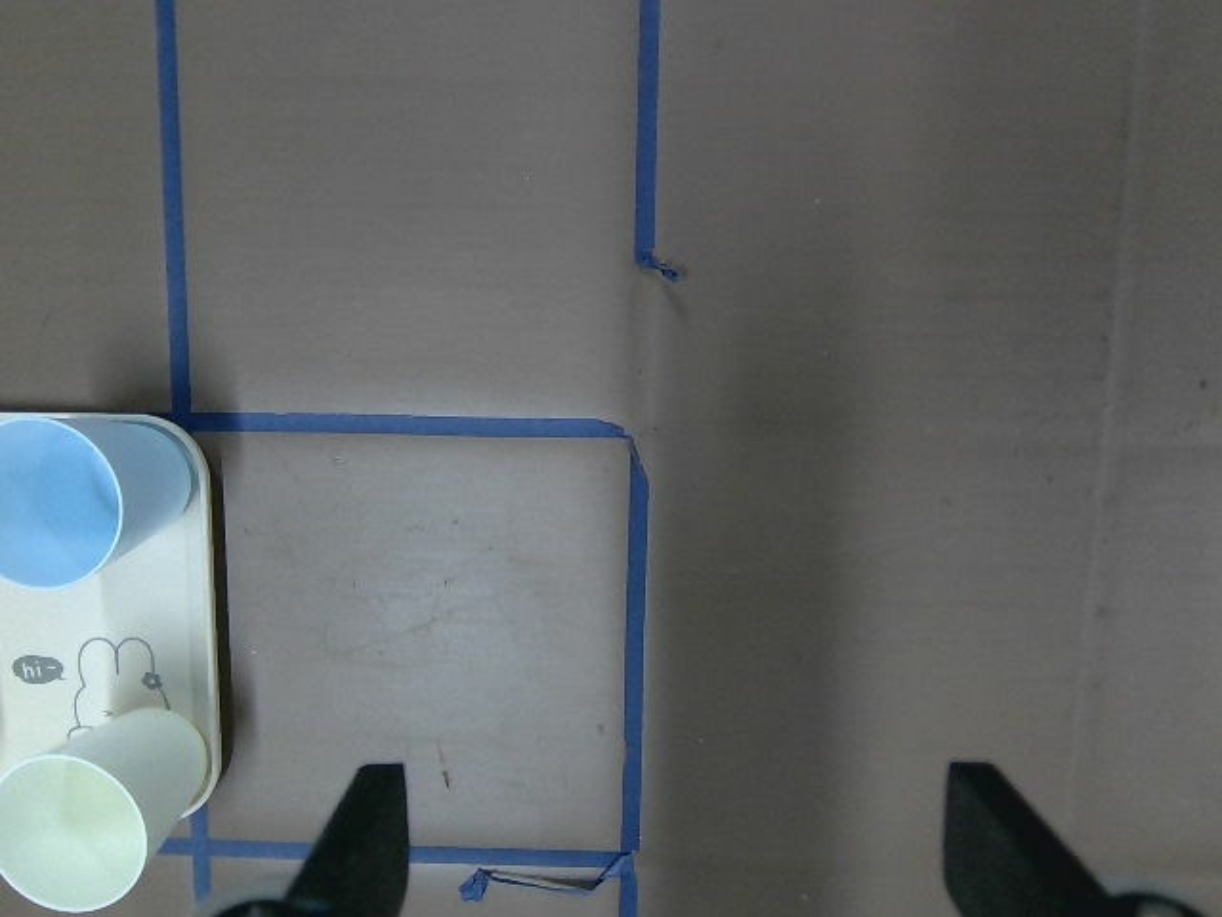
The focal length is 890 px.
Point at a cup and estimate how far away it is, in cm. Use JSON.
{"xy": [90, 807], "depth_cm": 46.9}
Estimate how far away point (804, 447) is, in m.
0.46
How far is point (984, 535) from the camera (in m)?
0.46
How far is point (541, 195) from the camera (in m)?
0.45
